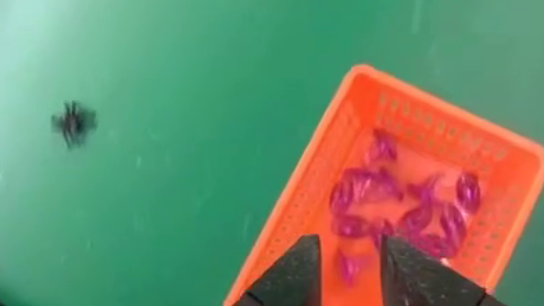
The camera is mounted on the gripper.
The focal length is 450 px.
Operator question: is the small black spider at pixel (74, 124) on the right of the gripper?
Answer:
no
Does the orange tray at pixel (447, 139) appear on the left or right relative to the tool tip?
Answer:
right
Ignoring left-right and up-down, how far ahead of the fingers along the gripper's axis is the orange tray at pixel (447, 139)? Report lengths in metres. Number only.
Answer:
0.150
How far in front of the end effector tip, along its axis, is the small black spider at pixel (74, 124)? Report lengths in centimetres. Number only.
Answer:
21.3
